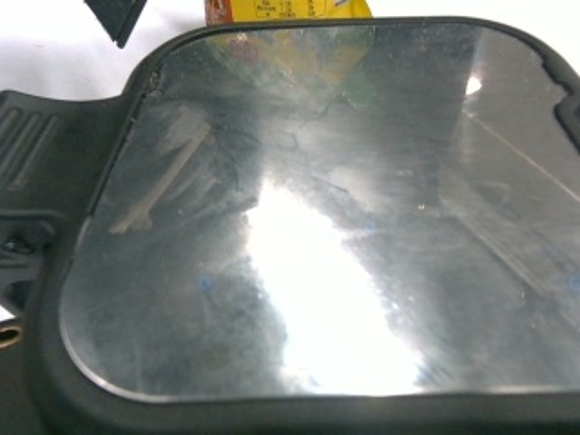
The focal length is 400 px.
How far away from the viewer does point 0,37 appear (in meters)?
0.255

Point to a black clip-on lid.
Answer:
[377, 218]

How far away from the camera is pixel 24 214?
0.051 m

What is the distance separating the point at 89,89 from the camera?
0.713 feet

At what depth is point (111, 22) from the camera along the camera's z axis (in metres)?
0.128

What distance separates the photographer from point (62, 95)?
216 millimetres

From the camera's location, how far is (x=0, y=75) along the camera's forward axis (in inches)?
9.03
